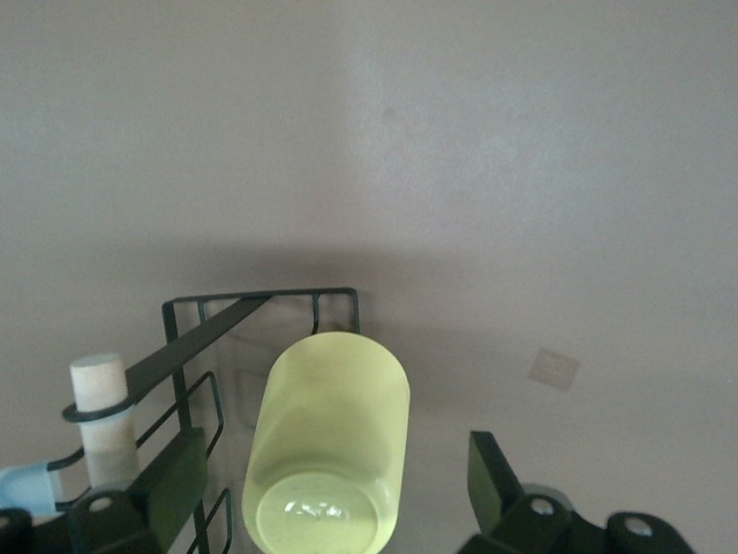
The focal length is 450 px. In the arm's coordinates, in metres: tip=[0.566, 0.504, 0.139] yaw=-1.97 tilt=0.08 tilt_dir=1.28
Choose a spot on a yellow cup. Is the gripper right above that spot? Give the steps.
Yellow cup: pixel (329, 450)
Going straight down, the gripper lands at: (343, 435)
Offset right in the picture: about -0.005 m
Offset up in the picture: about -0.003 m
Picture right, in the arm's axes = (cos(yaw), sin(yaw)) = (cos(-1.97), sin(-1.97)) = (-0.389, -0.921)
Picture up, in the arm's axes = (-sin(yaw), cos(yaw)) = (0.921, -0.389)
Move = offset right * picture right + offset up * picture up = -0.005 * (-0.389, -0.921) + (-0.003) * (0.921, -0.389) = (-0.001, 0.006) m
Goal = tip + move = (0.566, 0.504) + (-0.001, 0.006) = (0.565, 0.510) m
Length of the move = sqrt((-0.001)^2 + 0.006^2) = 0.006 m
Lined up (within 0.02 m)? 0.006 < 0.02, so yes
